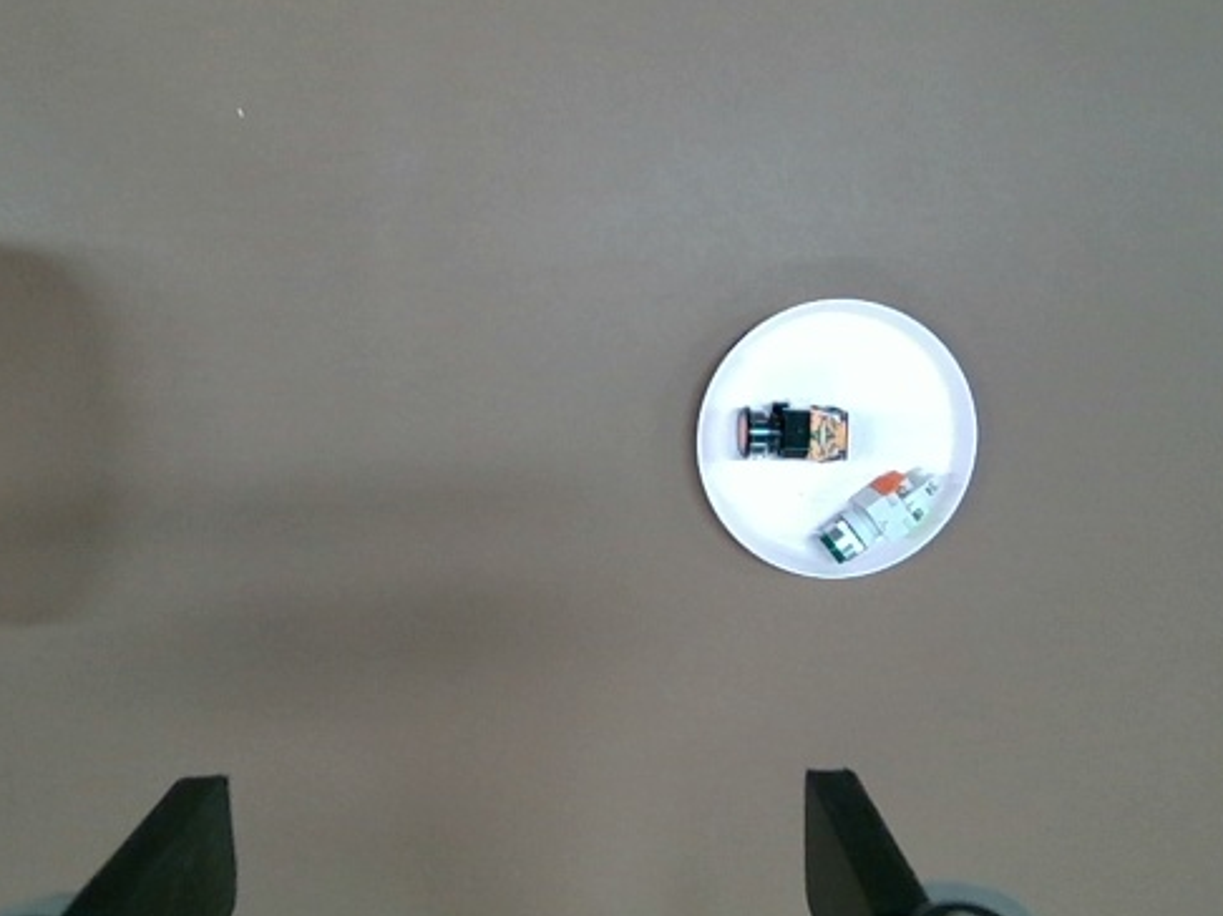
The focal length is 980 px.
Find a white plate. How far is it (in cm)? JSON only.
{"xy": [854, 356], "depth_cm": 64.3}
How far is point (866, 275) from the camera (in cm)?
64.2
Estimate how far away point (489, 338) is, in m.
0.644
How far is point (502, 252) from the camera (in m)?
0.638
